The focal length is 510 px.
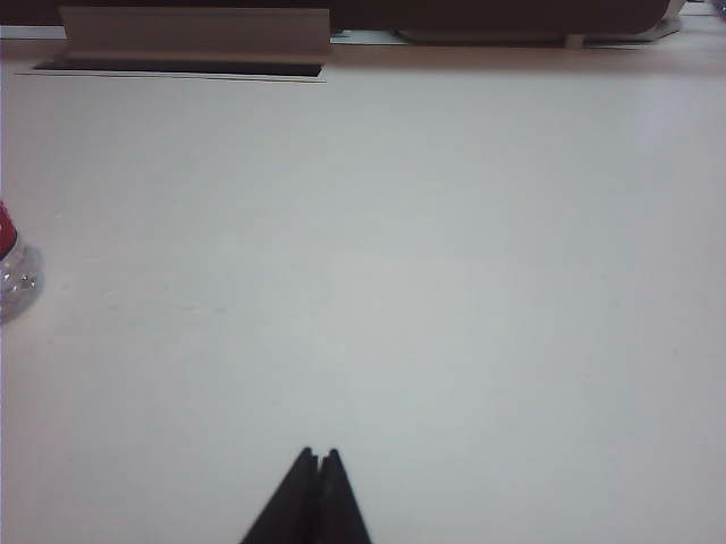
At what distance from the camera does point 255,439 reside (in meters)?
0.23

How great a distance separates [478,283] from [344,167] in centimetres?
17.8

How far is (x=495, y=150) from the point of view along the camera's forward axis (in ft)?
1.49

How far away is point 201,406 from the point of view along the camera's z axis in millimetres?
245

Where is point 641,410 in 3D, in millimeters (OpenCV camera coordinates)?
(125, 65, 239)

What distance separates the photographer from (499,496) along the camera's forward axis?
0.682ft

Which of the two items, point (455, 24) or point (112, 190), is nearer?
point (112, 190)

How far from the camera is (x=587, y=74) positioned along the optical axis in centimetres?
60.1

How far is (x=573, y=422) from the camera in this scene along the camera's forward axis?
0.769ft

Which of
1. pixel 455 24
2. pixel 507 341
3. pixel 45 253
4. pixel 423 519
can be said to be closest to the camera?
pixel 423 519

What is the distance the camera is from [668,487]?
0.21 m

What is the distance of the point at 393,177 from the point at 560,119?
7.85 inches

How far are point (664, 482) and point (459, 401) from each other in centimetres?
8.8

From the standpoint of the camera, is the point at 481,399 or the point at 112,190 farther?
the point at 112,190

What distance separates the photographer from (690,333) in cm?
27.6

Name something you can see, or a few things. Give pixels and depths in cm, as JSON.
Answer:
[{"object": "bottle", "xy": [15, 273], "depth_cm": 29.2}]

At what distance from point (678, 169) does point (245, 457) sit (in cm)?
39.6

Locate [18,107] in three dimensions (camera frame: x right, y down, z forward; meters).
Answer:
(-0.381, -0.177, 0.560)
